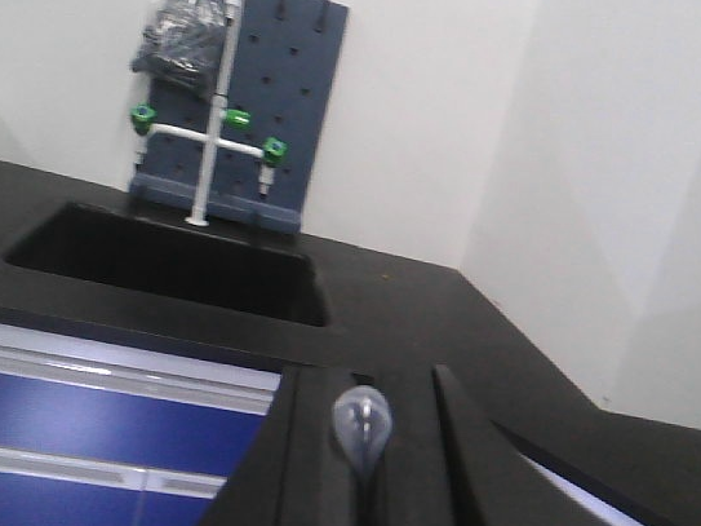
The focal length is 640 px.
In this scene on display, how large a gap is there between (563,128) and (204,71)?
0.815 m

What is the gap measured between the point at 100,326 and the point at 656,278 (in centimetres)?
84.4

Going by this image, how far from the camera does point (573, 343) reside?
3.835 feet

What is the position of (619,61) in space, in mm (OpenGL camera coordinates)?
(513, 386, -1200)

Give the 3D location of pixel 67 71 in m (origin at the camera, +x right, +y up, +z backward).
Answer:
(-0.658, 0.447, -1.492)

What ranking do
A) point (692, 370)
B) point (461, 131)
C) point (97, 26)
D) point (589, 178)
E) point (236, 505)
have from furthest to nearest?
point (461, 131) → point (97, 26) → point (589, 178) → point (692, 370) → point (236, 505)

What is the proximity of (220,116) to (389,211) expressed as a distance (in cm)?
53.7

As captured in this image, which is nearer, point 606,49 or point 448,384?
point 448,384

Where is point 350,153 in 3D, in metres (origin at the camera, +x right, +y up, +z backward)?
(0.000, 0.288, -1.655)

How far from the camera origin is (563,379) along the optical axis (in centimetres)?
112.6

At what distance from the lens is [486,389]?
3.270 feet

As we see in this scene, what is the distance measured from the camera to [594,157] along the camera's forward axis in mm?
1213

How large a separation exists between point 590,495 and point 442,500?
2.763 feet

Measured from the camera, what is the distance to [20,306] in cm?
87.3

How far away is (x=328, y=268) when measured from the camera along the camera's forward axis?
1.418 metres

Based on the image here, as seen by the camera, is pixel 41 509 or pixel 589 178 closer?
pixel 41 509

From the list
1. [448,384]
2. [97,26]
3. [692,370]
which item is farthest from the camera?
[97,26]

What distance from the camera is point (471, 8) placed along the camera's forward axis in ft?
5.249

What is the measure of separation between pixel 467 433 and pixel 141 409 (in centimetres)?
92.6

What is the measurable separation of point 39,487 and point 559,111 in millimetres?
1207

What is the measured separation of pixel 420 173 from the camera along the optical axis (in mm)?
1700

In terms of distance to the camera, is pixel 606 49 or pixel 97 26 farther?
pixel 97 26

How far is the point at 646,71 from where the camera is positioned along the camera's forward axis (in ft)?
3.644
